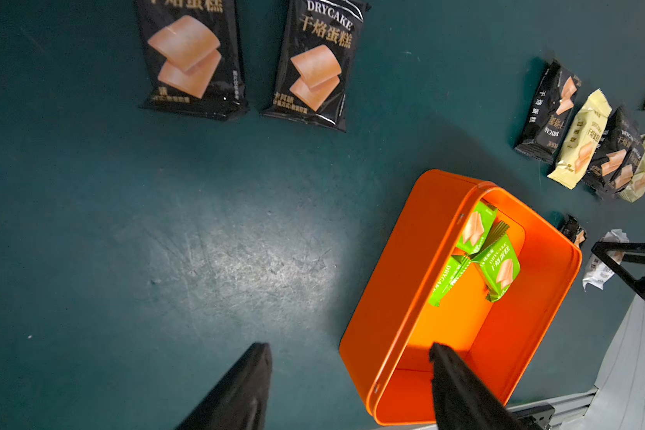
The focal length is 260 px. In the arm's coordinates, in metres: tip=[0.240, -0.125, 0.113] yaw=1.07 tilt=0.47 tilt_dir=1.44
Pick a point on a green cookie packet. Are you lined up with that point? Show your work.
Green cookie packet: at (495, 261)
Spot straight below the gripper: (289, 248)
Offset right in the image ≈ 0.199 m
Offset up in the image ≈ -0.044 m
Image right, in the arm's axes = (cos(yaw), sin(yaw)) = (cos(1.07), sin(1.07)) = (0.480, 0.877)
Image up, in the arm's axes = (-sin(yaw), cos(yaw)) = (-0.877, 0.480)
Move = offset right * image right + offset up * image up = 0.199 * (0.480, 0.877) + (-0.044) * (-0.877, 0.480) = (0.134, 0.153) m
New position = tip + move = (0.240, -0.125) + (0.134, 0.153) = (0.374, 0.028) m
Distance to move = sqrt(0.134^2 + 0.153^2) = 0.203 m
Lined up (within 0.02 m)? 0.203 >= 0.02, so no
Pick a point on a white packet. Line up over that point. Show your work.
White packet: at (599, 272)
Spot straight below the gripper: (289, 248)
Offset right in the image ≈ 0.389 m
Offset up in the image ≈ -0.095 m
Image right, in the arm's axes = (cos(yaw), sin(yaw)) = (cos(1.07), sin(1.07)) = (0.480, 0.877)
Image up, in the arm's axes = (-sin(yaw), cos(yaw)) = (-0.877, 0.480)
Move = offset right * image right + offset up * image up = 0.389 * (0.480, 0.877) + (-0.095) * (-0.877, 0.480) = (0.270, 0.296) m
New position = tip + move = (0.240, -0.125) + (0.270, 0.296) = (0.510, 0.171) m
Distance to move = sqrt(0.270^2 + 0.296^2) = 0.401 m
Lined up before the move (within 0.02 m)? 0.401 >= 0.02, so no
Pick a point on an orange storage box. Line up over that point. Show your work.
Orange storage box: at (495, 334)
Spot straight below the gripper: (289, 248)
Offset right in the image ≈ 0.216 m
Offset up in the image ≈ -0.130 m
Image right, in the arm's axes = (cos(yaw), sin(yaw)) = (cos(1.07), sin(1.07)) = (0.480, 0.877)
Image up, in the arm's axes = (-sin(yaw), cos(yaw)) = (-0.877, 0.480)
Move = offset right * image right + offset up * image up = 0.216 * (0.480, 0.877) + (-0.130) * (-0.877, 0.480) = (0.218, 0.127) m
New position = tip + move = (0.240, -0.125) + (0.218, 0.127) = (0.458, 0.002) m
Distance to move = sqrt(0.218^2 + 0.127^2) = 0.252 m
Lined up before the move (within 0.02 m)? 0.252 >= 0.02, so no
